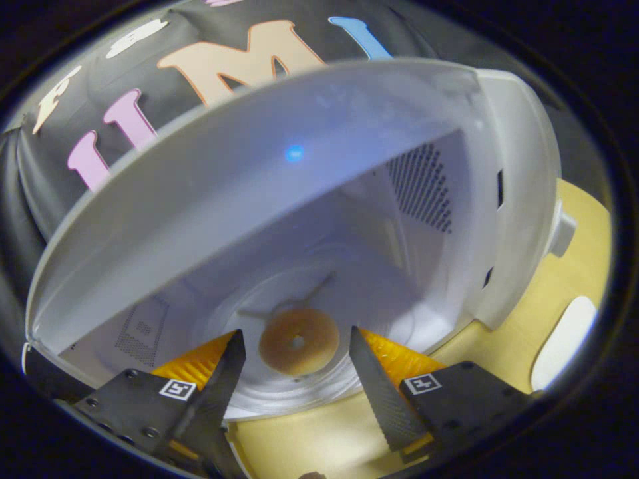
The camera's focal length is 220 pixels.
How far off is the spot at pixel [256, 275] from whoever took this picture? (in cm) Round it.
30 centimetres
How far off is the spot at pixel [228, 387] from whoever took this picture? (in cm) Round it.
8 centimetres
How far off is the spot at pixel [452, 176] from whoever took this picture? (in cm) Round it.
8 centimetres
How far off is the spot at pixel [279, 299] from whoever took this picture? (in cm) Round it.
25 centimetres
